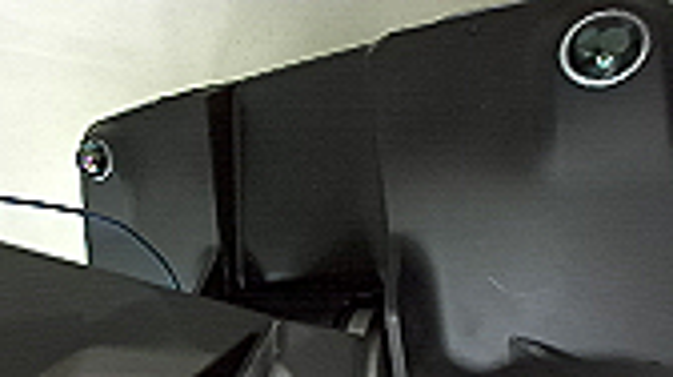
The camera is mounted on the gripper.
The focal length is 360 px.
the depth at point (402, 290), in millimetres? Digits only.
=> 318
Measure how far point (242, 34) and point (402, 290) are from each other. (in millimetres) Digits only.
=> 574
Estimate the camera's range to point (446, 306). (in millimetres) Digits only.
=> 309
Determine whether point (598, 126) is located at a distance greater than 600 mm from the camera. Reply YES or NO.
=> NO.
